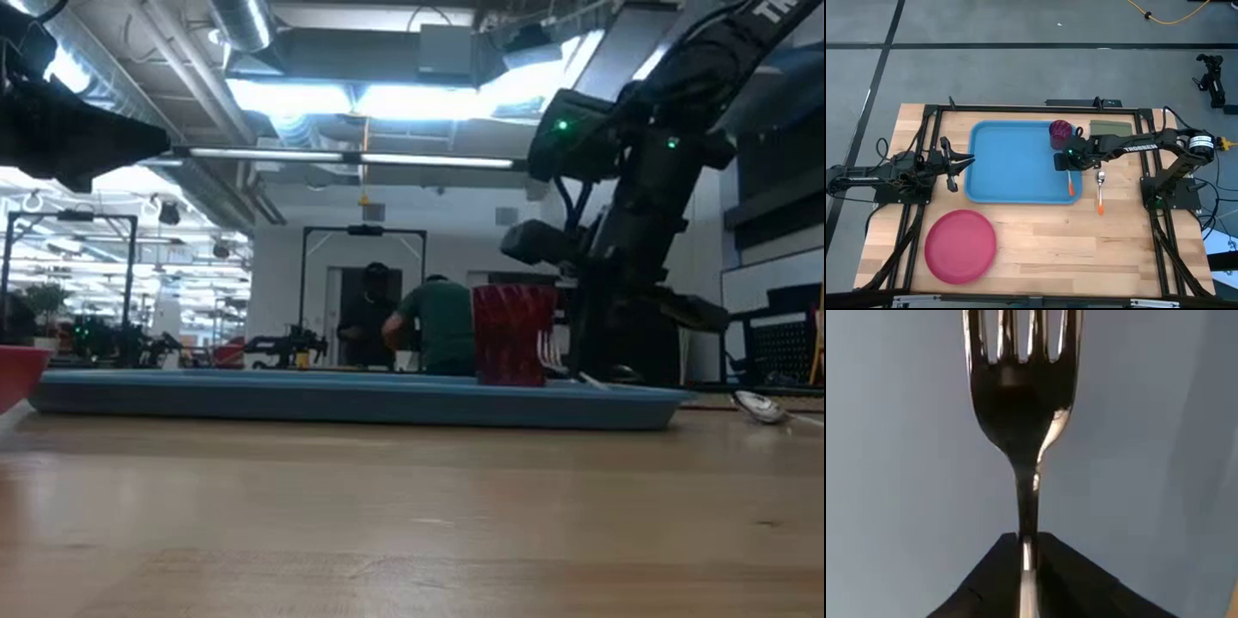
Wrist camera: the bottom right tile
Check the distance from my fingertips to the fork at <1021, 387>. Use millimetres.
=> 45
